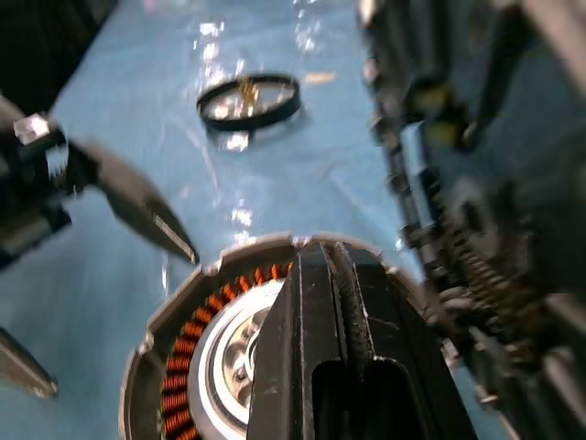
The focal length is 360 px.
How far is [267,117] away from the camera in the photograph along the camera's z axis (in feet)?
0.93

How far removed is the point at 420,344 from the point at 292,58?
384 millimetres

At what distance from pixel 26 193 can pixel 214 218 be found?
96 mm

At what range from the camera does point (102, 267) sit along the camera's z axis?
20.3 cm

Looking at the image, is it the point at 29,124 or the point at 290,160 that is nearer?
the point at 29,124

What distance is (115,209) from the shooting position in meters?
0.15

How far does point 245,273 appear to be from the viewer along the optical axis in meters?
0.15

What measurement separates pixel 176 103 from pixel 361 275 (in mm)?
343

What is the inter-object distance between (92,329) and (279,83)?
0.25 m

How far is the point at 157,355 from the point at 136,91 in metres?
0.37

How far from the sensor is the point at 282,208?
215 millimetres

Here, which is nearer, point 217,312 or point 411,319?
point 411,319

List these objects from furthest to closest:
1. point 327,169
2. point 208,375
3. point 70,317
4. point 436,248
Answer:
point 327,169
point 70,317
point 208,375
point 436,248

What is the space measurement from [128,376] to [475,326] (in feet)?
0.34

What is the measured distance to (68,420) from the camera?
140mm

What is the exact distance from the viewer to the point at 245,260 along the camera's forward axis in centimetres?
14.5

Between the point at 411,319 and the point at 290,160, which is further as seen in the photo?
the point at 290,160

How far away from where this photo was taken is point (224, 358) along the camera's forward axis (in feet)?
0.40

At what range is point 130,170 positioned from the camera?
151 mm

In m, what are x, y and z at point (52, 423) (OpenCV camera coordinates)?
(-0.093, 0.078, 0.140)

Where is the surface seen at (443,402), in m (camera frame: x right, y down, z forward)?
(0.024, 0.028, 0.057)

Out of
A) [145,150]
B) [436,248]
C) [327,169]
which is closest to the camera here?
[436,248]

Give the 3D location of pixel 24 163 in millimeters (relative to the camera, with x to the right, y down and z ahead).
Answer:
(-106, -24, 141)
